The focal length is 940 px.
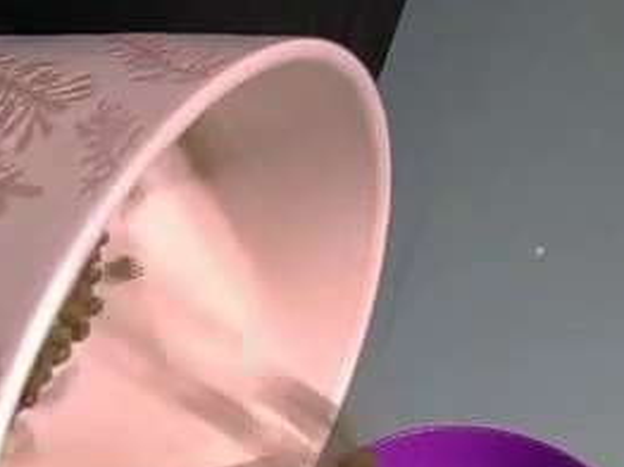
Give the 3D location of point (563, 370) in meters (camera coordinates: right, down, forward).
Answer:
(0.138, 0.075, 0.502)

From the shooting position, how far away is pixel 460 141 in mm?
547

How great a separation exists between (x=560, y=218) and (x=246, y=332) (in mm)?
326

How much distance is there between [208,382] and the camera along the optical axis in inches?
9.04

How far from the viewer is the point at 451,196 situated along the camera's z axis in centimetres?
54.6

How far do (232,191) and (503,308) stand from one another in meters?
0.333

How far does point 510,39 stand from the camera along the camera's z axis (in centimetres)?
54.2

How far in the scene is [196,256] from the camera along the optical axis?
229mm

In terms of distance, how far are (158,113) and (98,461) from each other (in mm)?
119

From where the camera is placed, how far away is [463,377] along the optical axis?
1.727ft

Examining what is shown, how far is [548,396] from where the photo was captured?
503 millimetres

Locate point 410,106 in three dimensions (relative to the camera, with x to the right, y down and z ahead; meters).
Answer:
(0.059, -0.075, 0.557)

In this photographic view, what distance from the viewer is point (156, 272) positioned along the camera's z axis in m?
0.228

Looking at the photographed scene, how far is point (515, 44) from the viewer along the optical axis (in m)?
0.540

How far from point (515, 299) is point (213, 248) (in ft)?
1.072

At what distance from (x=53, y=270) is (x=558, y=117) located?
1.471ft

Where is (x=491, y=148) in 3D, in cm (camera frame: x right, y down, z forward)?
(10.5, -4.9, 53.9)
